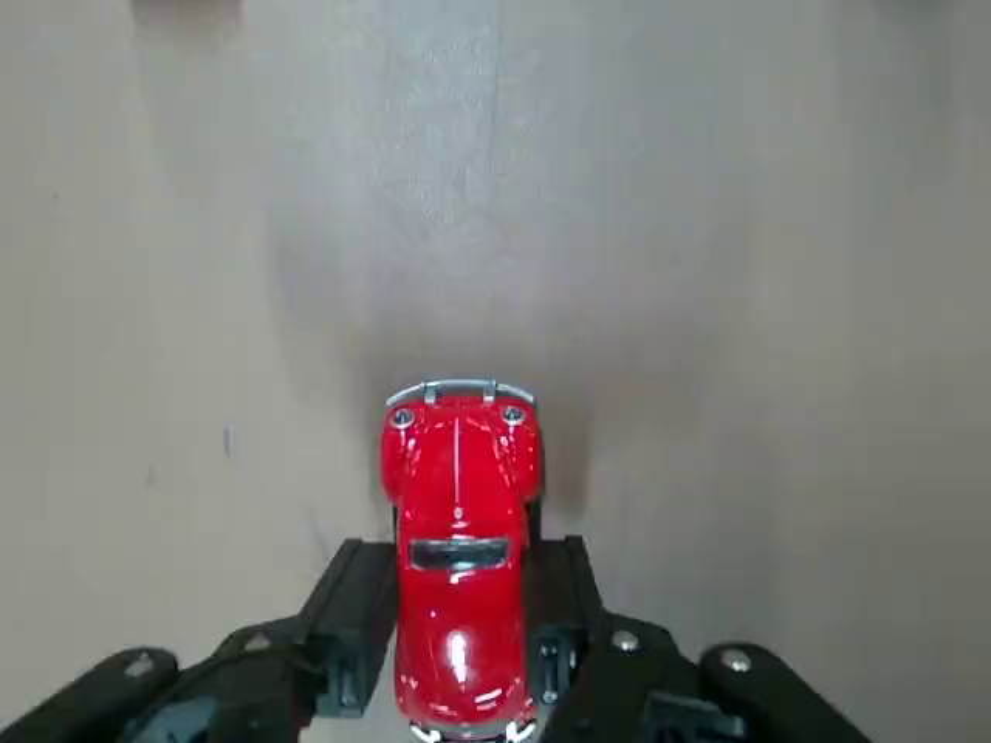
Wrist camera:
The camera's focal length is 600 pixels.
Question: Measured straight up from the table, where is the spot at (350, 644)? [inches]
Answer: It's 3.4 inches up.

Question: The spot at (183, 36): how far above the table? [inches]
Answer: Its height is 0.0 inches.

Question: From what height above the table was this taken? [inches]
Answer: The camera is at 7.2 inches.

